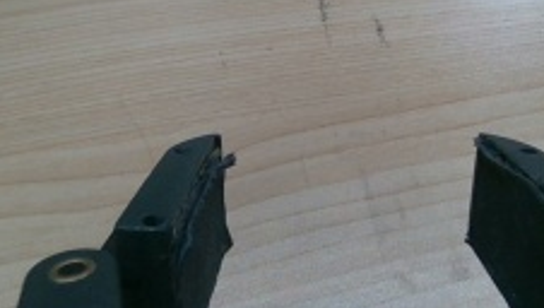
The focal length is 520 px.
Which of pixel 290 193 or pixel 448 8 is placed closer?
pixel 290 193

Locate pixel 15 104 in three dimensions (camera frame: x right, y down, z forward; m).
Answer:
(-0.099, -0.019, 0.206)

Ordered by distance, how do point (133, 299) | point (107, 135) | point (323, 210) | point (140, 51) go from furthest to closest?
1. point (140, 51)
2. point (107, 135)
3. point (323, 210)
4. point (133, 299)

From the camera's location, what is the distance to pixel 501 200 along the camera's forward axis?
3.62 inches

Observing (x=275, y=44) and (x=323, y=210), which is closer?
(x=323, y=210)

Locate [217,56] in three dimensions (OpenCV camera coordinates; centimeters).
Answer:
(-2.1, -3.9, 20.9)

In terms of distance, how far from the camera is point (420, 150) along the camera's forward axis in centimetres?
17.7

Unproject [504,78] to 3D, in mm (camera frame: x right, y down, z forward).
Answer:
(86, -28, 190)

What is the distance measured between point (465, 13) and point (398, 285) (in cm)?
12.0

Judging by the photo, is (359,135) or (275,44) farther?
(275,44)

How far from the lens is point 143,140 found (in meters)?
0.190

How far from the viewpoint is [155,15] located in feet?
0.738

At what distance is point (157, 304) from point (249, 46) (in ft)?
0.492

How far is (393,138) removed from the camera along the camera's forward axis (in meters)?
0.181

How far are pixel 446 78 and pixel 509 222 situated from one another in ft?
0.371

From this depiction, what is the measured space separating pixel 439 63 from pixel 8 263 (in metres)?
0.165

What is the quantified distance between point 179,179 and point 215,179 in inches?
0.41

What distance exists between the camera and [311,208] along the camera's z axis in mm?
169

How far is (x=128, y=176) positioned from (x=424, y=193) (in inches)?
3.94

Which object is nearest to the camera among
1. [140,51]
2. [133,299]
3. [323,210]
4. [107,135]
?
[133,299]

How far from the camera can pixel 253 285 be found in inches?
6.20

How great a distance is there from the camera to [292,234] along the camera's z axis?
165mm

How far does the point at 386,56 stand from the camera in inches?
7.92
